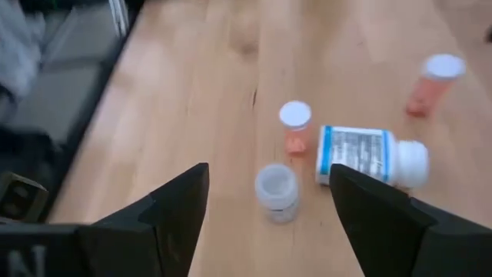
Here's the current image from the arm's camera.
Q: In standard image coordinates, where y grows downward, which of the white cap at (x=294, y=115) or the pink bottle at (x=444, y=68) has the larger y value?
A: the white cap
Q: Were the white cap at (x=294, y=115) and the pink bottle at (x=444, y=68) swapped, would the camera then see the white cap at (x=294, y=115) to the left or right of the pink bottle at (x=444, y=68)?
A: right
Q: Pushing the pink bottle at (x=444, y=68) over toward the white bottle at (x=366, y=149): left or right, camera view?
A: left
